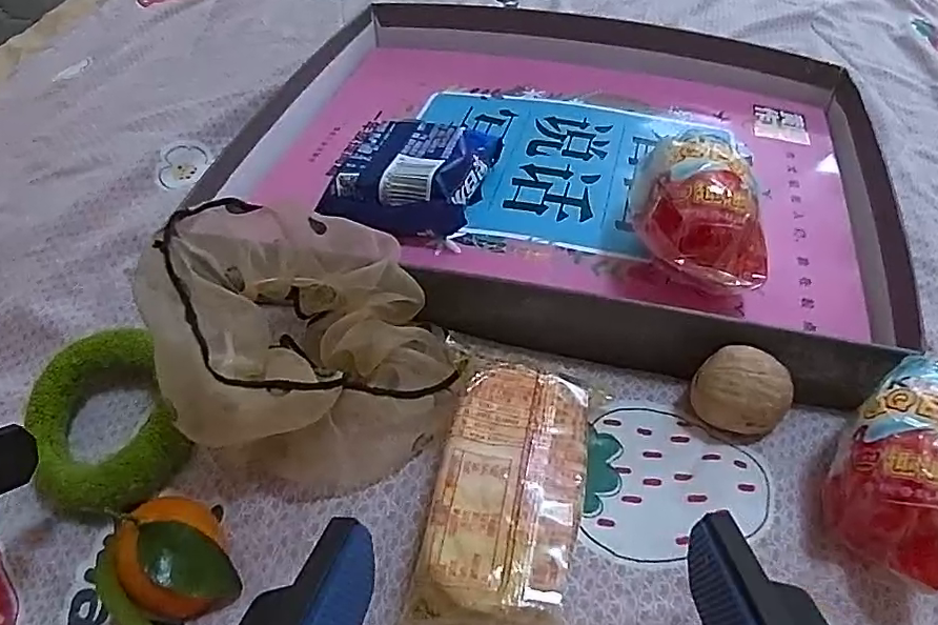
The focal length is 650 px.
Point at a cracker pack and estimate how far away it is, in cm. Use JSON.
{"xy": [504, 509], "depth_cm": 15.9}
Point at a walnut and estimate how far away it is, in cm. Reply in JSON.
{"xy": [740, 387], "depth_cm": 19.7}
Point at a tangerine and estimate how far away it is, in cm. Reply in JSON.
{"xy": [168, 567], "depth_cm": 15.4}
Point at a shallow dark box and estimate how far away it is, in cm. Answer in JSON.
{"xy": [882, 214], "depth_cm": 25.8}
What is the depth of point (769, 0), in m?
0.44
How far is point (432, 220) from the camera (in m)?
0.26
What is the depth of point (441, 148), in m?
0.27
